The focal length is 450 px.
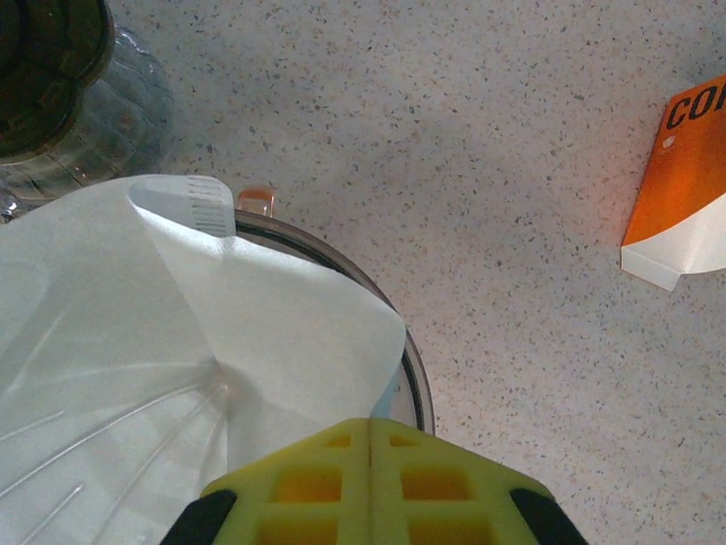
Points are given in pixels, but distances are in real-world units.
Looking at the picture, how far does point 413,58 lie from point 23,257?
25.3 centimetres

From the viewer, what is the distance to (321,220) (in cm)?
26.4

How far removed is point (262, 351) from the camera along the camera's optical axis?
0.406 ft

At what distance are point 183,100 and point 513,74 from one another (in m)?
0.207

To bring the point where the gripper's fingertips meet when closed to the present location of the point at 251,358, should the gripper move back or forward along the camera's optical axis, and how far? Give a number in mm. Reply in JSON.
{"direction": "forward", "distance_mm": 36}

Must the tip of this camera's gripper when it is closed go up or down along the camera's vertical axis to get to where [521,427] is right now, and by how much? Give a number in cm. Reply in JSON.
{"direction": "down", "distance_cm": 6.4}

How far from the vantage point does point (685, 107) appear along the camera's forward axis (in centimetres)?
29.3

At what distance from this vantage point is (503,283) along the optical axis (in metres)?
0.288

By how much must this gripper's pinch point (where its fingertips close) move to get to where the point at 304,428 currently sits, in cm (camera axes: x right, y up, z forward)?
(-1.9, -1.0, 3.7)

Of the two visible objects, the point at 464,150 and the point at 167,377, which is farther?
the point at 464,150

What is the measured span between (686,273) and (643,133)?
4.06 inches

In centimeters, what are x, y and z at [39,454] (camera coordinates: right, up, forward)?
(-7.7, -4.2, 10.5)

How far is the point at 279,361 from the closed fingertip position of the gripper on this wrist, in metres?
0.041

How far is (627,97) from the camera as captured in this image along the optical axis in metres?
0.308

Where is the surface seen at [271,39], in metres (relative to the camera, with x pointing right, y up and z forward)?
(-0.055, 0.139, 0.259)

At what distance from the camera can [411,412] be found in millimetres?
108

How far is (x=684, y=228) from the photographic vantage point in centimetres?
31.4

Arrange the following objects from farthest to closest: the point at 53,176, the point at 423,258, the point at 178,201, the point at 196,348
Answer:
the point at 423,258 > the point at 53,176 > the point at 196,348 > the point at 178,201

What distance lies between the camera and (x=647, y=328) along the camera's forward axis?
0.310 metres

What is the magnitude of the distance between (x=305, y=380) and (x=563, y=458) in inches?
9.74

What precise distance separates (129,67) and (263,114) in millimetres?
76

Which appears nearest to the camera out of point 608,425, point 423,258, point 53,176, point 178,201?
point 178,201

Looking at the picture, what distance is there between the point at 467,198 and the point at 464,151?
0.098ft

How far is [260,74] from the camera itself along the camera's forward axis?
0.257 m

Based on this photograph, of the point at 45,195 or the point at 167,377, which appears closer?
the point at 167,377

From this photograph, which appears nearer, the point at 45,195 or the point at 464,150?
the point at 45,195

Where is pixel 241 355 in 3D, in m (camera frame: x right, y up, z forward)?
(-0.036, -0.023, 0.130)
